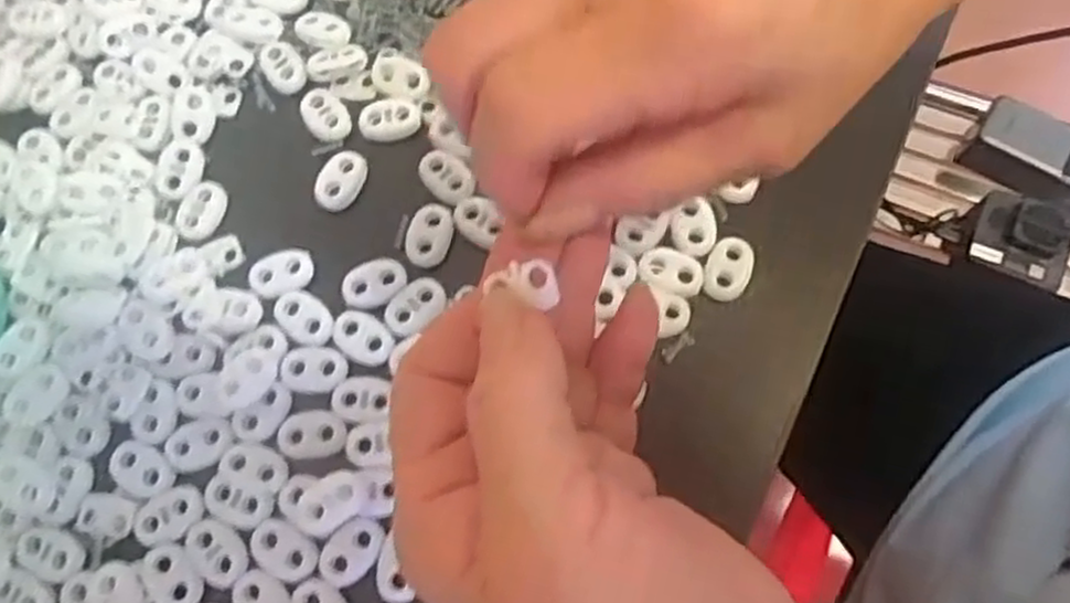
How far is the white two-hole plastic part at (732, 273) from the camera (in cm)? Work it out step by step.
Edges: (727, 237), (727, 302)
Real span: about 2.2 cm
Span in pixels = 302 - 237 = 65 px
Focal length: about 820 px
Depth = focal length * real span / span in pixels = 820 * 2.2 / 65 = 27.8 cm
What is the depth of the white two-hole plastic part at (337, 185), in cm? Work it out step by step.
Edges: (356, 152), (323, 208)
Real span: about 2.4 cm
Span in pixels = sqrt((356 - 323)^2 + (208 - 152)^2) = 65 px
Depth = focal length * real span / span in pixels = 820 * 2.4 / 65 = 30.3 cm
